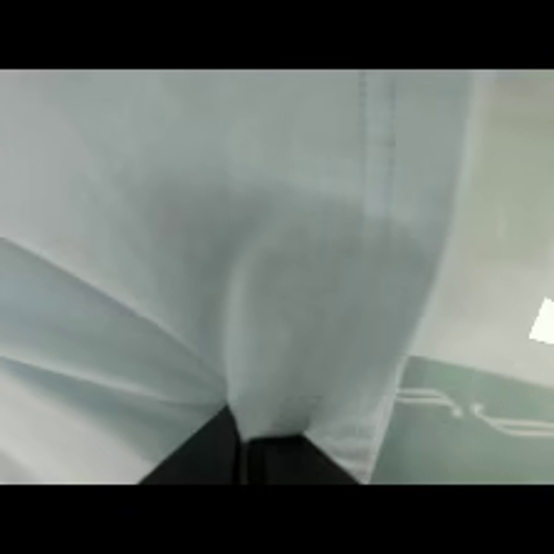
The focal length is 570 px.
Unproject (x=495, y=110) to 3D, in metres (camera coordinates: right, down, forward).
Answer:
(0.063, -0.049, 0.140)

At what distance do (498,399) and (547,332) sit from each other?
38 mm

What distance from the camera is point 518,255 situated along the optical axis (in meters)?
0.16

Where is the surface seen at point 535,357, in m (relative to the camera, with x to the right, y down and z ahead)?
(0.096, 0.016, 0.185)

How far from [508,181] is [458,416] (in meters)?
0.10

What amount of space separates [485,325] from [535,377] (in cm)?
2.6

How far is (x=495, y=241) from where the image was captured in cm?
16.4

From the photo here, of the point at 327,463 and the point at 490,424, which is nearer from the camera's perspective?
the point at 327,463

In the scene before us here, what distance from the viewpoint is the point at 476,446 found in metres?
0.23

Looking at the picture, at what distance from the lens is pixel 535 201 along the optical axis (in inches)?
5.91

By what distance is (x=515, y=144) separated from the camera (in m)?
0.14

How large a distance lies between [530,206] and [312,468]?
90 mm

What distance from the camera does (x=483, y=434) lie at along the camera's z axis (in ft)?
0.72

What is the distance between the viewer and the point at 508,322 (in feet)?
0.59

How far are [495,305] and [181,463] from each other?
109 mm

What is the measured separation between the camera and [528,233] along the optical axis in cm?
15.7

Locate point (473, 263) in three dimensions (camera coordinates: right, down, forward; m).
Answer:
(0.071, -0.014, 0.173)

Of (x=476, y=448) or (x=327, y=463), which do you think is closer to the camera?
(x=327, y=463)

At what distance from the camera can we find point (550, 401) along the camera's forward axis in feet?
0.64
